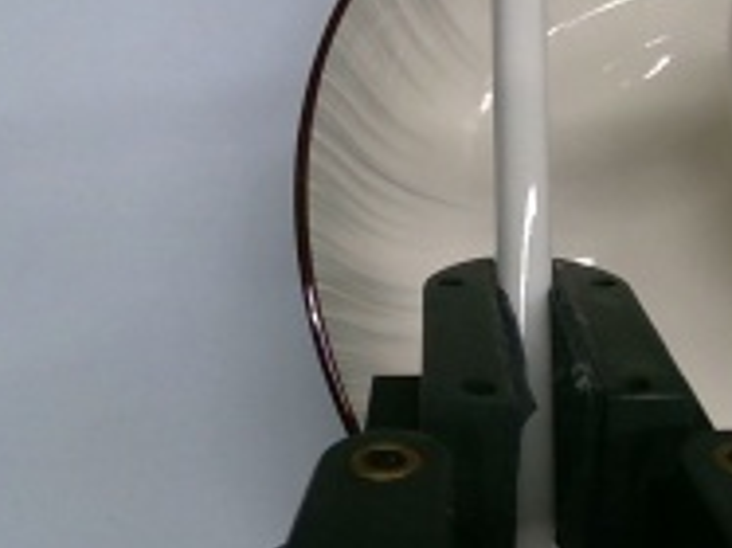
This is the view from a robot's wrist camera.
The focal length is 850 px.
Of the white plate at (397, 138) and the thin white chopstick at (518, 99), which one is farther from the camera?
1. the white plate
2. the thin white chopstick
1. the white plate
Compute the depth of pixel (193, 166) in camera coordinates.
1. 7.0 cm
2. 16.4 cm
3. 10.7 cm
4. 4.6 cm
2. 16.4 cm
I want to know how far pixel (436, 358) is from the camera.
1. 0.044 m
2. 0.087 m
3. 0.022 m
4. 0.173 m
2. 0.087 m
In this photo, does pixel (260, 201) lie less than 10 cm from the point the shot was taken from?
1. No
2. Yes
1. No
